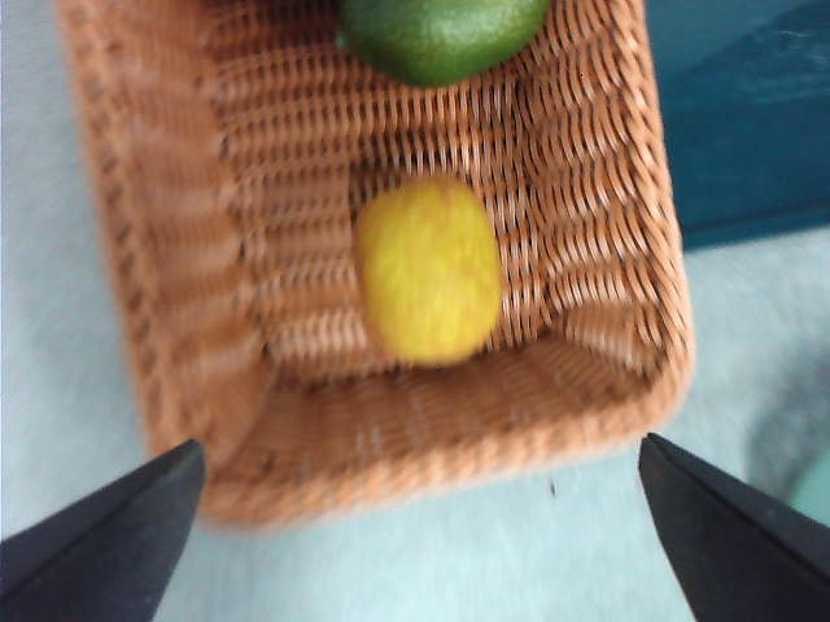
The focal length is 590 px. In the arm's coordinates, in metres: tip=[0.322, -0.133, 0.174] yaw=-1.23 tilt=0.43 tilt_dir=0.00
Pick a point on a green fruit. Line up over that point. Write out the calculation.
Green fruit: at (444, 31)
Spot straight below the gripper: (384, 396)
Offset right in the picture ≈ 0.021 m
Offset up in the picture ≈ 0.136 m
Picture right, in the arm's axes = (cos(yaw), sin(yaw)) = (cos(-1.23), sin(-1.23)) = (0.334, -0.942)
Picture up, in the arm's axes = (-sin(yaw), cos(yaw)) = (0.942, 0.334)
Move = offset right × picture right + offset up × picture up = 0.021 × (0.334, -0.942) + 0.136 × (0.942, 0.334) = (0.135, 0.026) m
New position = tip + move = (0.322, -0.133) + (0.135, 0.026) = (0.457, -0.107) m
Length of the move = √(0.135² + 0.026²) = 0.137 m
Lined up to begin with (within 0.02 m)? 0.137 ≥ 0.02, so no
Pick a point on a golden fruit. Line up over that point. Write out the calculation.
Golden fruit: at (428, 271)
Spot straight below the gripper: (384, 396)
Offset right in the picture ≈ 0.014 m
Offset up in the picture ≈ 0.048 m
Picture right, in the arm's axes = (cos(yaw), sin(yaw)) = (cos(-1.23), sin(-1.23)) = (0.334, -0.942)
Picture up, in the arm's axes = (-sin(yaw), cos(yaw)) = (0.942, 0.334)
Move = offset right × picture right + offset up × picture up = 0.014 × (0.334, -0.942) + 0.048 × (0.942, 0.334) = (0.050, 0.003) m
New position = tip + move = (0.322, -0.133) + (0.050, 0.003) = (0.372, -0.130) m
Length of the move = √(0.050² + 0.003²) = 0.050 m
Lined up to begin with (within 0.02 m)? 0.050 ≥ 0.02, so no
